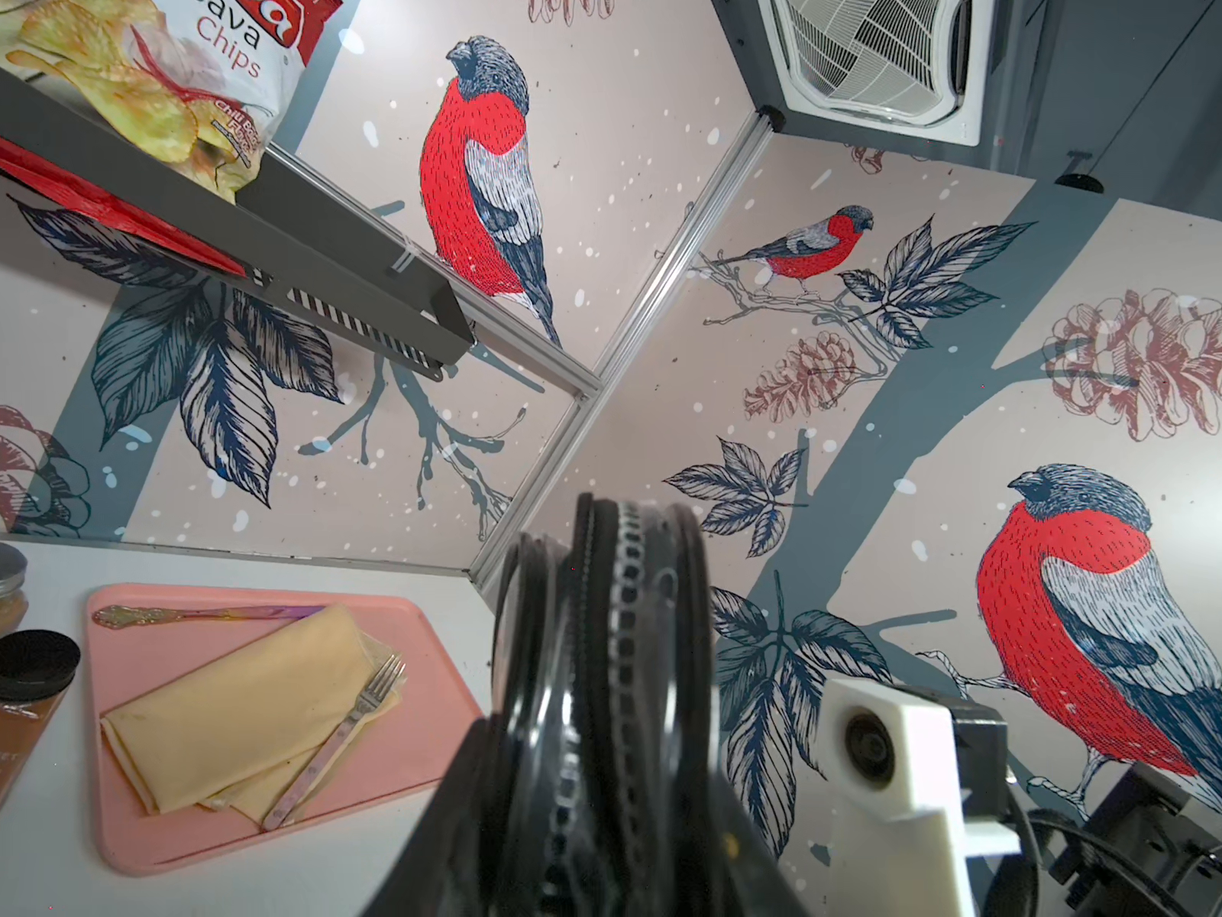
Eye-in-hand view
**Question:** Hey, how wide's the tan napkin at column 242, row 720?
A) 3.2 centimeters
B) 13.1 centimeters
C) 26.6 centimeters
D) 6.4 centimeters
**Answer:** B

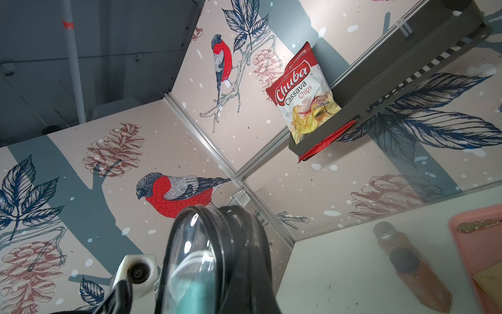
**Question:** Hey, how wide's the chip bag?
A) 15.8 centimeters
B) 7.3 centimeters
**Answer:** A

